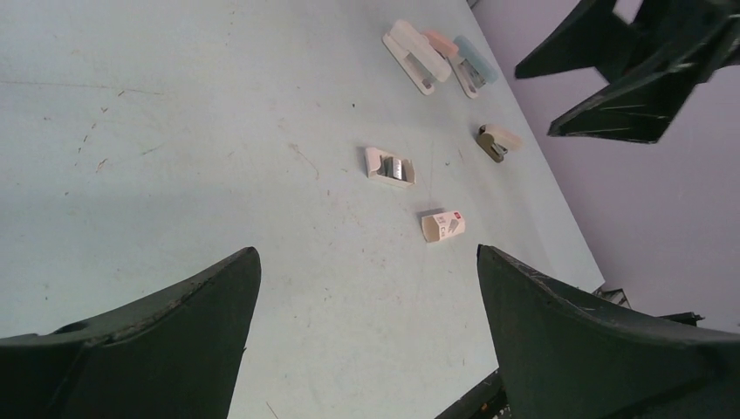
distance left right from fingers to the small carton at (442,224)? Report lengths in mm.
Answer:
79 to the right
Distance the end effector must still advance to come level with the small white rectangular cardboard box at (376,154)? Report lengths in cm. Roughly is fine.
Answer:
21
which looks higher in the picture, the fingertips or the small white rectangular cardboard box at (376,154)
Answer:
the small white rectangular cardboard box at (376,154)
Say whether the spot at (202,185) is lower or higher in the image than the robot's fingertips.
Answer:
higher
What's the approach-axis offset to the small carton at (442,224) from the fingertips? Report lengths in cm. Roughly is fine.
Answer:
17
